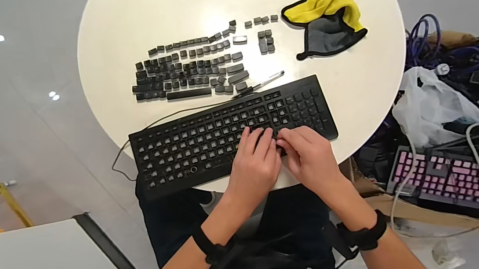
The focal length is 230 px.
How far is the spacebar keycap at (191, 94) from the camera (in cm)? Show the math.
Endpoints: (166, 97), (211, 90)
Physical size ≈ 10.4 cm
Apparent size = sqrt((211 - 166)^2 + (97 - 90)^2) = 46 px
Distance = focal length * physical size / apparent size = 230 * 10.4 / 46 = 52.0 cm
